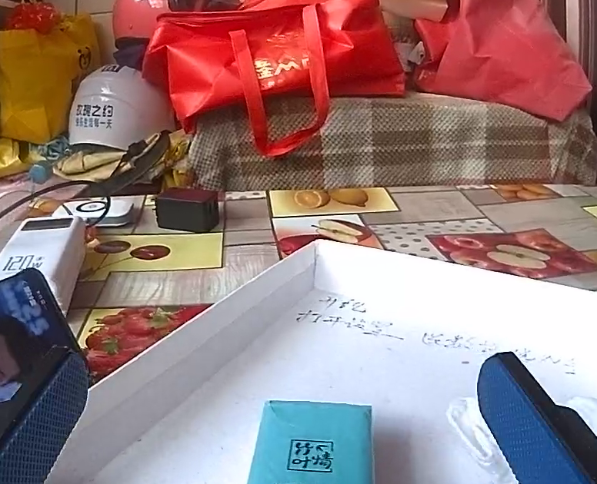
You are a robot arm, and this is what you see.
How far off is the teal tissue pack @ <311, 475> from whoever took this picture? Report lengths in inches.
Approx. 6.6 inches.
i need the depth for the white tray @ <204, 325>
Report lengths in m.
Approx. 0.265 metres.
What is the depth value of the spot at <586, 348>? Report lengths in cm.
Approx. 28.8 centimetres.
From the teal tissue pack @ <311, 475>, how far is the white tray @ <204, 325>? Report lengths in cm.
Approx. 12.1 centimetres.
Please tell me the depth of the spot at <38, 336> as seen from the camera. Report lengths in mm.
Approx. 234 millimetres.
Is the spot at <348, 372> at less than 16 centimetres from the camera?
No.
